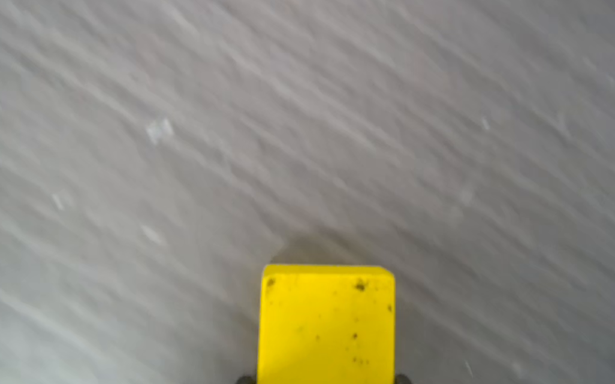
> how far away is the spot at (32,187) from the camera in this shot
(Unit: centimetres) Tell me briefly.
About 10.1 cm from the camera.
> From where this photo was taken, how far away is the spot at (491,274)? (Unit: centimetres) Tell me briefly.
11.0 cm.
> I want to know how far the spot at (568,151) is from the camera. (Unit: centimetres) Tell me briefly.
About 11.3 cm from the camera.
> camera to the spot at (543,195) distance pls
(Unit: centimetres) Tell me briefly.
11.2 cm from the camera.
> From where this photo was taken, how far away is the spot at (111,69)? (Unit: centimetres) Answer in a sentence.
It's roughly 10.3 cm from the lens.
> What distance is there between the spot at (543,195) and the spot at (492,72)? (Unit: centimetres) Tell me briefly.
approx 3.6 cm
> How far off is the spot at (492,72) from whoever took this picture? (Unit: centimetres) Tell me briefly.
Depth: 11.2 cm.
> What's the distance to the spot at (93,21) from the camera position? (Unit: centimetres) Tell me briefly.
Roughly 10.3 cm.
